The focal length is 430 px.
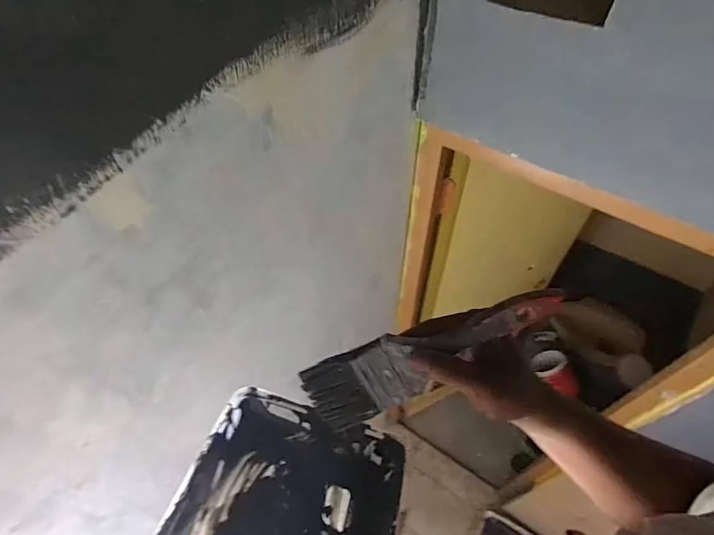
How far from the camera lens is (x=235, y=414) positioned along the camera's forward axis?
0.466 meters

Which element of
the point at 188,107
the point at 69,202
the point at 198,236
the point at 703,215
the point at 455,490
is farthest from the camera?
the point at 455,490

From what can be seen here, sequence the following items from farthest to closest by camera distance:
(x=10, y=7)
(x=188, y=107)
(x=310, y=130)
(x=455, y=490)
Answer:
(x=455, y=490) > (x=310, y=130) > (x=188, y=107) > (x=10, y=7)

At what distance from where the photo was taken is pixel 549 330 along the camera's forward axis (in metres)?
2.314

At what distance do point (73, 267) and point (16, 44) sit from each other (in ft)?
0.562

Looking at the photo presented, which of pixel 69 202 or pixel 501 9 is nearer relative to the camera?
pixel 69 202

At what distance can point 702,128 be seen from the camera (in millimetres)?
638

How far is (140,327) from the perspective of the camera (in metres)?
0.459

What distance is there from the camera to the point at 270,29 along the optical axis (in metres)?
0.429

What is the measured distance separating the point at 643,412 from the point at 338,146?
93.1cm

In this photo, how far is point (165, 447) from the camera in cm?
60.3

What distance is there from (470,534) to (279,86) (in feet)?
7.379

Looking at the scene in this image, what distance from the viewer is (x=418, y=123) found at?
0.854 meters

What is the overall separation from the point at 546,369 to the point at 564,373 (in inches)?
3.64

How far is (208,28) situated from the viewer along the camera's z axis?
1.232 ft

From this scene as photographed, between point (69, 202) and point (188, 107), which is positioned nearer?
point (69, 202)

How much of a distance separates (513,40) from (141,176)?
1.816 feet

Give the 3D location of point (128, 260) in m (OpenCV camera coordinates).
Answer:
(-0.220, -0.007, 0.406)

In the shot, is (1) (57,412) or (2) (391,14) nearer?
(1) (57,412)

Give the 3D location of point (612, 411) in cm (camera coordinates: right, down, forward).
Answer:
(63.4, 35.8, 108.8)

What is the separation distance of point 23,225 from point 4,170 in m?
0.043

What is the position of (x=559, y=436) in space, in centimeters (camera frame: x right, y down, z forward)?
(18.3, 15.4, 39.6)

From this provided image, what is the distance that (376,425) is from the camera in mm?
2268
